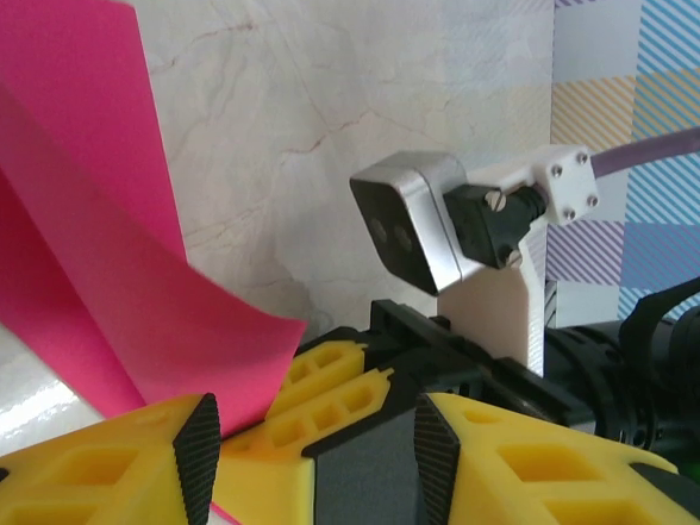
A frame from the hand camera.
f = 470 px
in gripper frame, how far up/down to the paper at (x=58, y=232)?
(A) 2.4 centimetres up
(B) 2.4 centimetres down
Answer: A
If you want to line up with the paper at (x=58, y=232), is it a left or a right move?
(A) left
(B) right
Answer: A
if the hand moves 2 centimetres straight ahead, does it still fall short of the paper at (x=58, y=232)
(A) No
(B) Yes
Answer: B
